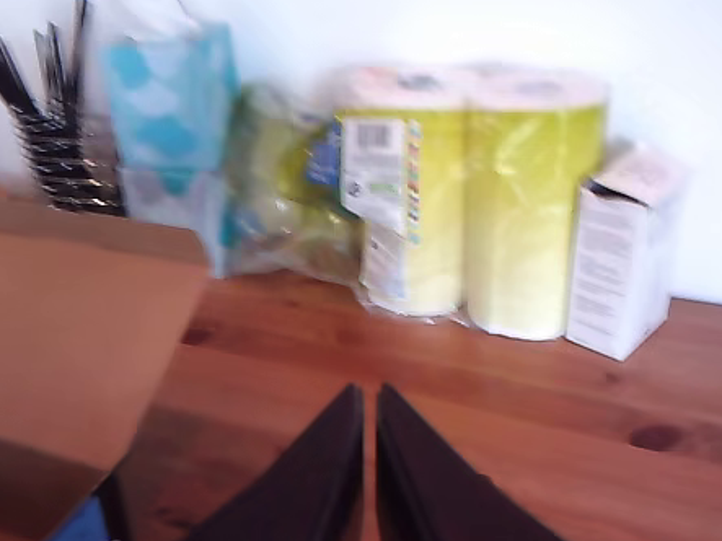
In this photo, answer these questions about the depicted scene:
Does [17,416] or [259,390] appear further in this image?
[259,390]

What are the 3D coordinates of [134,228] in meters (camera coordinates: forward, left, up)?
(0.504, 0.155, 0.029)

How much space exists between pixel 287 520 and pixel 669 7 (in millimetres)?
631

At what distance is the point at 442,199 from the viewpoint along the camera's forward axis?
63.8cm

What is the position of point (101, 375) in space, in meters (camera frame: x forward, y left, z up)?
(0.446, 0.156, -0.063)

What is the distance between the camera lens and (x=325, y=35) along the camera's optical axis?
72.8cm

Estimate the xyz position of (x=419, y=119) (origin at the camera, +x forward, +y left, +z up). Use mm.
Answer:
(606, -48, 125)

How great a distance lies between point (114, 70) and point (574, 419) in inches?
20.49

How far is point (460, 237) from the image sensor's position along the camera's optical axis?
0.667 meters

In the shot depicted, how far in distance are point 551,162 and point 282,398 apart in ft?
0.955

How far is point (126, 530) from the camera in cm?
48.2

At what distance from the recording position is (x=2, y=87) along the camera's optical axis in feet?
2.668

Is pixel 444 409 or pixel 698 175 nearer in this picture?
pixel 444 409

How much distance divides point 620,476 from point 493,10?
40.6 cm

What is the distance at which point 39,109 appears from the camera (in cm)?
85.3

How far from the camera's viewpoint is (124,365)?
1.465ft

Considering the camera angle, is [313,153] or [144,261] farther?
[313,153]

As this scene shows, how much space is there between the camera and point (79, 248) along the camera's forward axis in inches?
20.25

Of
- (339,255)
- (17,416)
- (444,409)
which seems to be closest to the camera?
(17,416)

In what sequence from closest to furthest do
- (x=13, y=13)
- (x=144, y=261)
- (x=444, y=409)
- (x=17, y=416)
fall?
(x=17, y=416) < (x=144, y=261) < (x=444, y=409) < (x=13, y=13)

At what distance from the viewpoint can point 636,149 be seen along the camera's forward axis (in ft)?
2.100

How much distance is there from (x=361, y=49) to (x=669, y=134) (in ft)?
0.975

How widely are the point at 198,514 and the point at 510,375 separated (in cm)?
27.7
